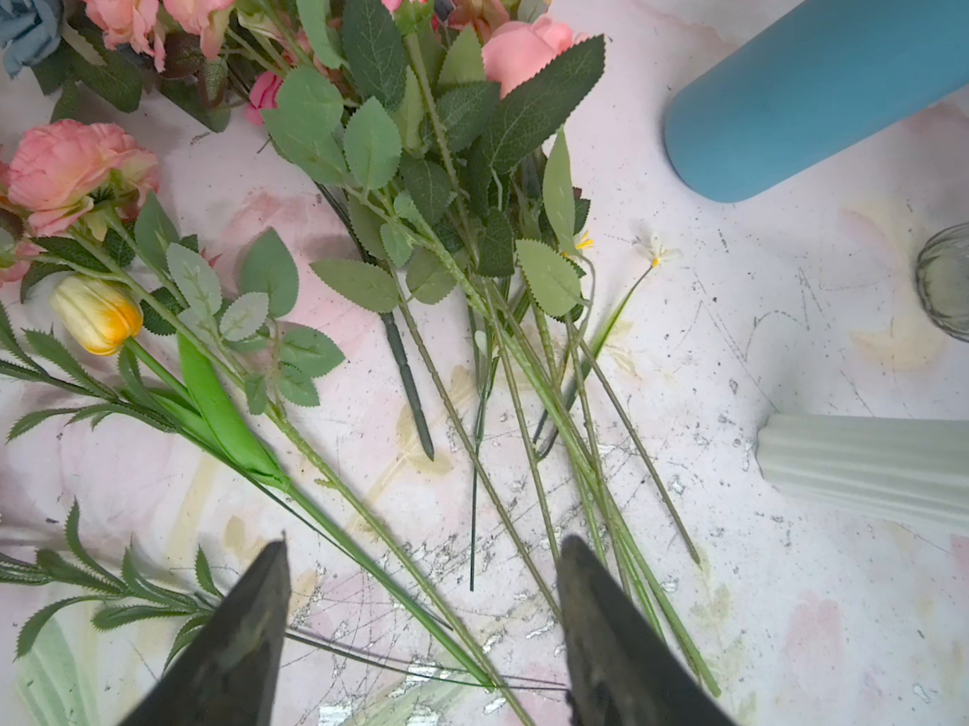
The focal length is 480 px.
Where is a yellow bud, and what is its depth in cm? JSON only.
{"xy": [97, 310], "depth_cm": 24.7}
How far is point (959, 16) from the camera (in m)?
0.223
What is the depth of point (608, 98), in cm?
38.6
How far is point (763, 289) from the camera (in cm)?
39.0
